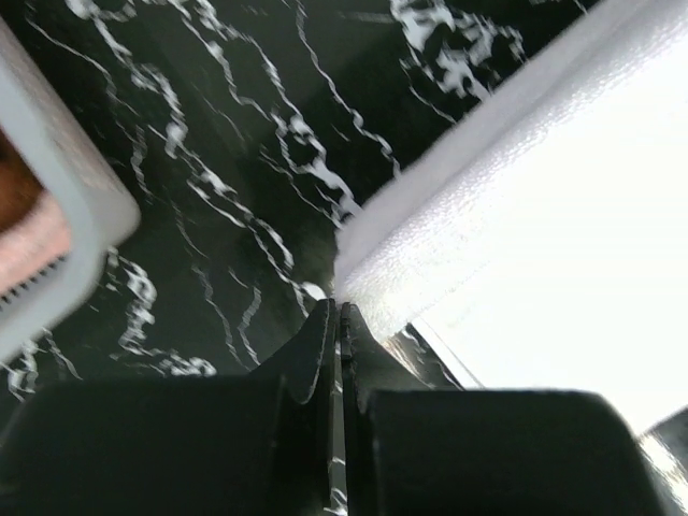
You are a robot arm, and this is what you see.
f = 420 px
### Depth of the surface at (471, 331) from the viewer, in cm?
Roughly 27.1 cm from the viewpoint.

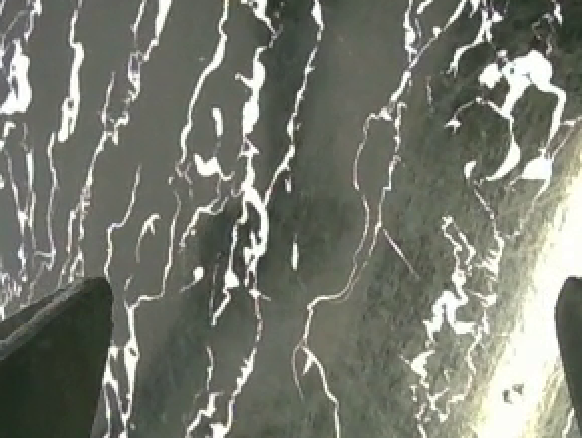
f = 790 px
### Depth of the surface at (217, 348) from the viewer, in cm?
Roughly 34.8 cm from the viewpoint.

